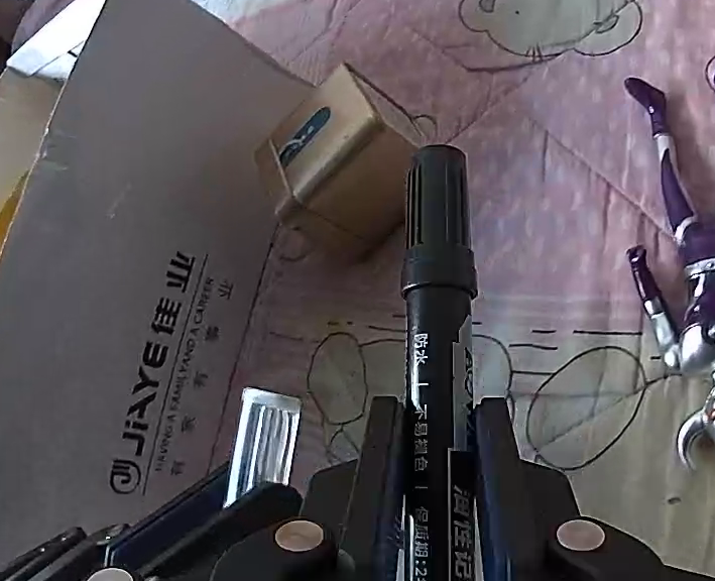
> What's the camera's distance to the spot at (228, 62) in millimeters?
260
> The spot at (118, 291) or the spot at (553, 525): which one is farther away from the camera?
spot at (118, 291)
> Estimate the distance that separates the spot at (667, 337) and the spot at (408, 0). I need it in millimeters.
209
> Estimate the distance that separates the spot at (553, 525) and the spot at (123, 315). I need it in millimeters.
196
> How distant is the spot at (228, 62) from the spot at (410, 324) in millimeters?
186
> Depth-wise, the spot at (667, 337) or the spot at (408, 0): which comes first?
spot at (667, 337)
